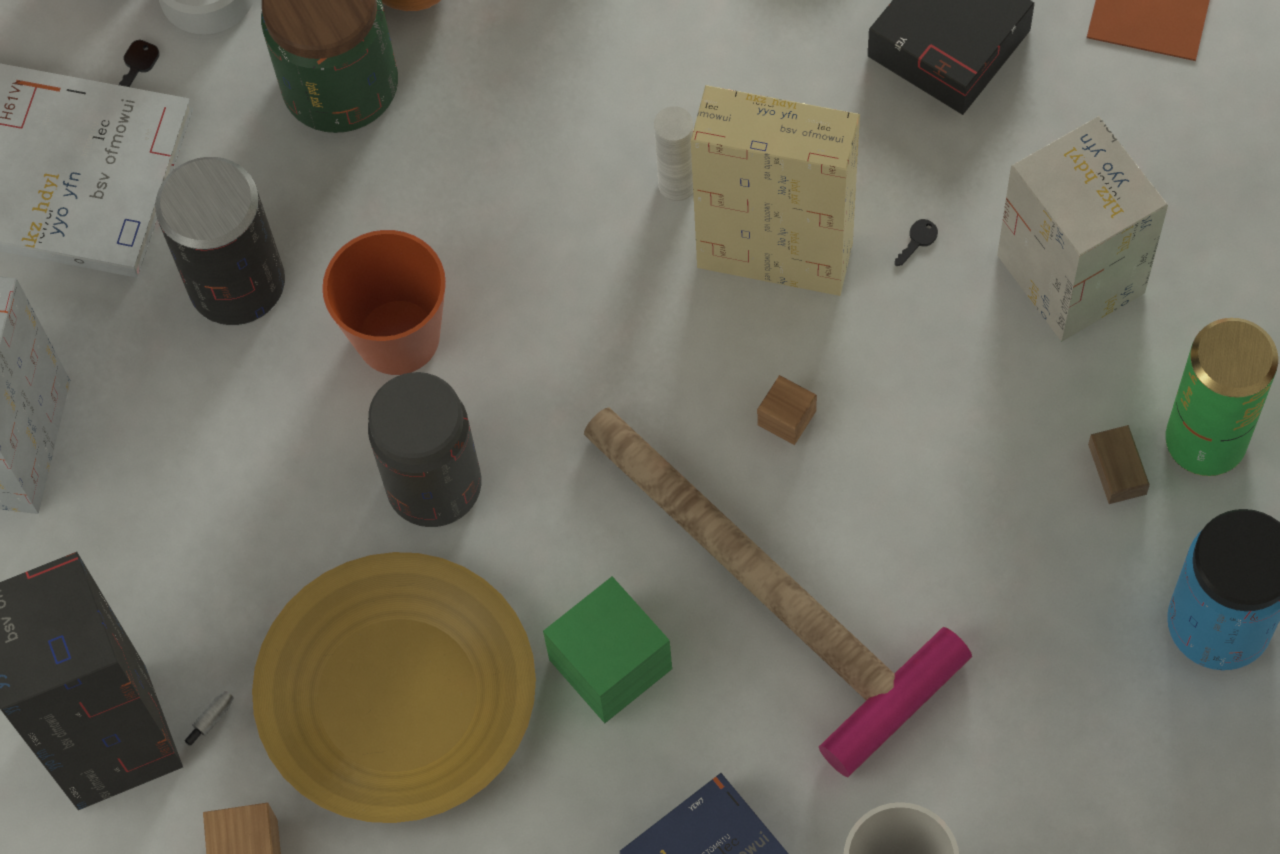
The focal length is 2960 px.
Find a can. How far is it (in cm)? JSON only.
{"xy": [1221, 396], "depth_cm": 179.5}
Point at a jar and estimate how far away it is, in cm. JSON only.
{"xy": [424, 449], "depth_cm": 181.3}
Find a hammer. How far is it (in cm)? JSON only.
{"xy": [791, 603], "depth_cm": 186.2}
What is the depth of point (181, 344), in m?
1.979
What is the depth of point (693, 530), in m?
1.890
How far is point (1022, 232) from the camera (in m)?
1.911
